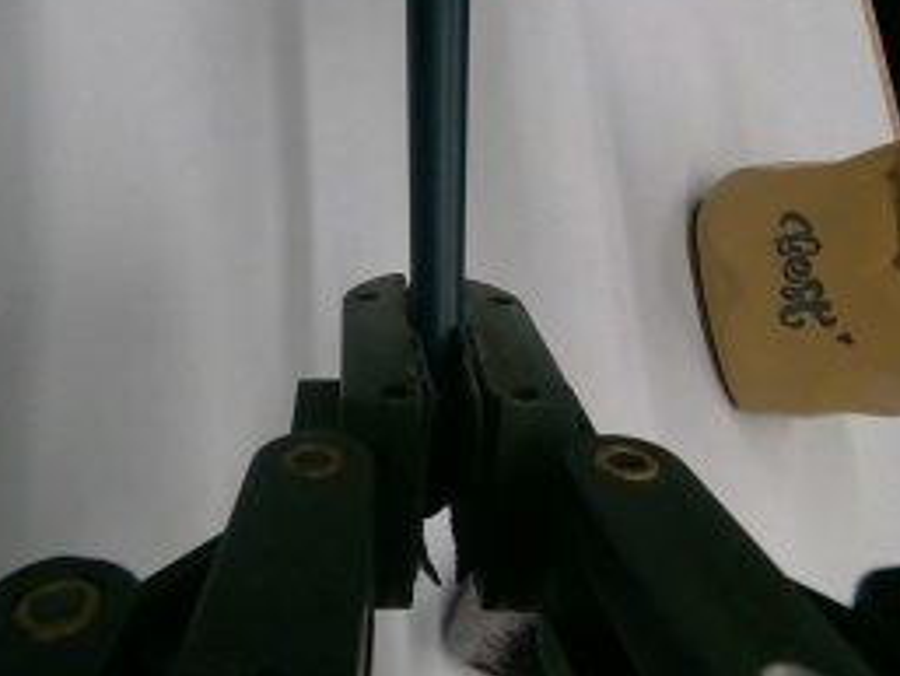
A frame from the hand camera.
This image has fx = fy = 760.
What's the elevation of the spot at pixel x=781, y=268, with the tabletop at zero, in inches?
1.1 inches.

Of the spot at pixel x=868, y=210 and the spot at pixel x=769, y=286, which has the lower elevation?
The spot at pixel x=769, y=286.

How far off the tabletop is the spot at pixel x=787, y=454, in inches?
0.0 inches.

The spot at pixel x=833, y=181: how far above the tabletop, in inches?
1.7 inches.

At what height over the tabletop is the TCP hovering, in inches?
1.4 inches.

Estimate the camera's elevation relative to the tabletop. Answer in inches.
4.7 inches.

